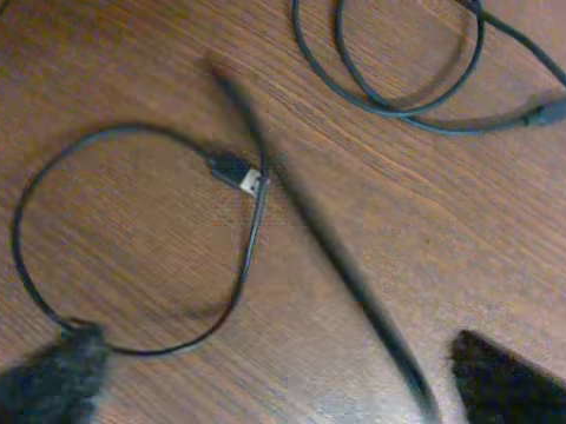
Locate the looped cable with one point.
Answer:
(237, 173)

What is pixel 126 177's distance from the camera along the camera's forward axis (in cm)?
20.4

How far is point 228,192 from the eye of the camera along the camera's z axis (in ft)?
0.688

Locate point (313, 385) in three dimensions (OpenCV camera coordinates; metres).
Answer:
(0.017, 0.096, 0.211)

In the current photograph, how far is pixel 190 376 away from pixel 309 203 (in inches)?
4.45

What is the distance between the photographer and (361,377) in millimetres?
214

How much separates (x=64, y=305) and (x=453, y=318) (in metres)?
0.215

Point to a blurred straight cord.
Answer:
(322,246)

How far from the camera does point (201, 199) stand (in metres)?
0.208

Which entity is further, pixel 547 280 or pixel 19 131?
pixel 547 280

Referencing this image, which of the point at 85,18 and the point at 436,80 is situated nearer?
the point at 85,18

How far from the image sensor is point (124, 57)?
20.5 centimetres

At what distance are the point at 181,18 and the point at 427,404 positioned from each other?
0.259 m

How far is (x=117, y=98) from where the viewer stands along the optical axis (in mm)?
204

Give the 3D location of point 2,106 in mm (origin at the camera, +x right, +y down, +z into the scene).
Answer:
(-144, -54, 197)

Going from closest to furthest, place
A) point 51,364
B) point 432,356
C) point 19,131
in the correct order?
point 51,364 < point 19,131 < point 432,356

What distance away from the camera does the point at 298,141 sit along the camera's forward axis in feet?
0.708

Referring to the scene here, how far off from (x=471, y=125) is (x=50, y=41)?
0.789ft

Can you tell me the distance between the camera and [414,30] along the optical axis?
228 mm

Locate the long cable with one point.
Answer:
(555, 114)
